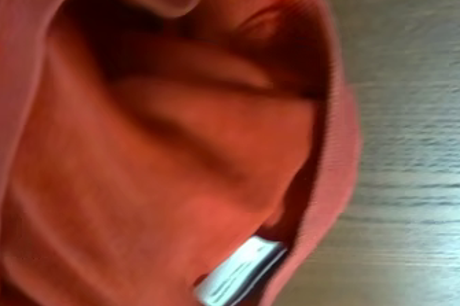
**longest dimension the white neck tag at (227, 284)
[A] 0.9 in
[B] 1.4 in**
B

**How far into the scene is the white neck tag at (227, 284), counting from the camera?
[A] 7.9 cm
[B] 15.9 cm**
B

